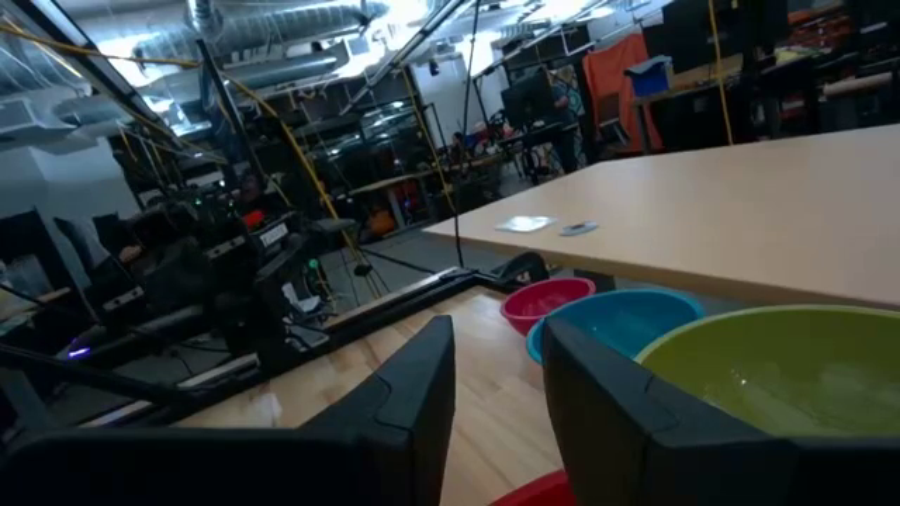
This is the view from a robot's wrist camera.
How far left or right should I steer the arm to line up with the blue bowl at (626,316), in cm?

16.9 cm right.

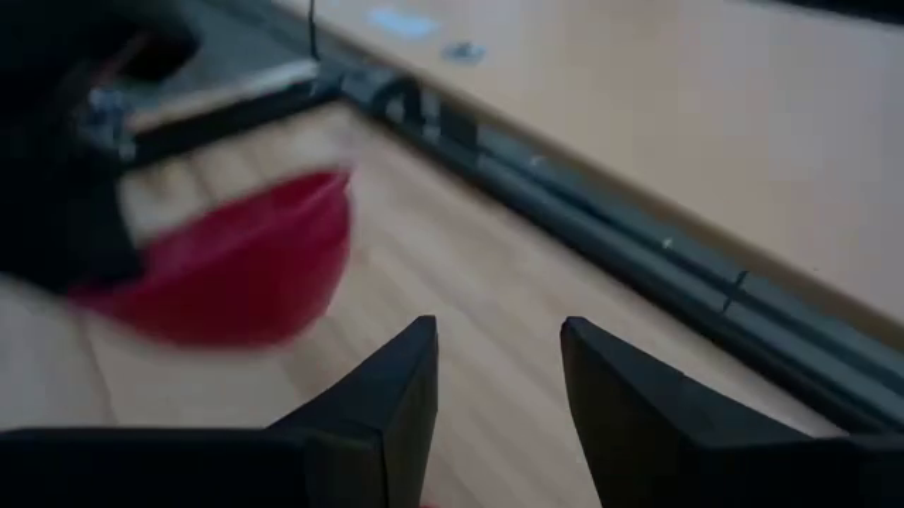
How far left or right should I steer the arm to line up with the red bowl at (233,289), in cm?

8.2 cm left.

